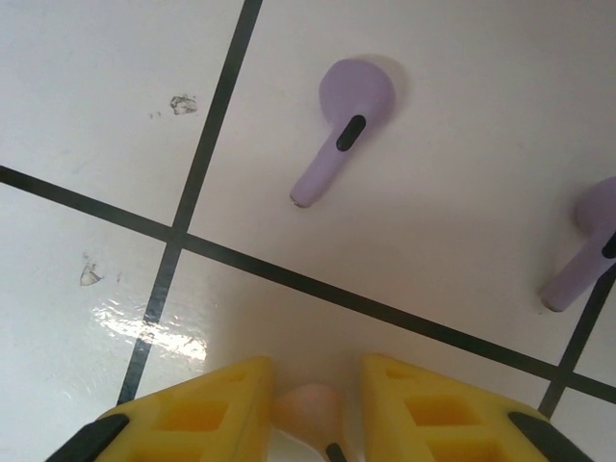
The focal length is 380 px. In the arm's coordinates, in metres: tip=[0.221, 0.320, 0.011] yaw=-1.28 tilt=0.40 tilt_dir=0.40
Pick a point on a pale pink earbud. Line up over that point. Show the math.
Pale pink earbud: at (307, 406)
Going straight down, the gripper lands at: (316, 373)
Error right in the image ~ -0.003 m
Error up in the image ~ -0.006 m
Image right, in the arm's axes = (cos(yaw), sin(yaw)) = (cos(-1.28), sin(-1.28)) = (0.287, -0.958)
Image up, in the arm's axes = (-sin(yaw), cos(yaw)) = (0.958, 0.287)
Move = error right * image right + error up * image up = -0.003 * (0.287, -0.958) + (-0.006) * (0.958, 0.287) = (-0.007, 0.001) m
New position = tip + move = (0.221, 0.320) + (-0.007, 0.001) = (0.214, 0.321) m
Distance to move = sqrt((-0.007)**2 + 0.001**2) = 0.007 m
Lined up before the move (within 0.02 m)? 0.007 < 0.02, so yes
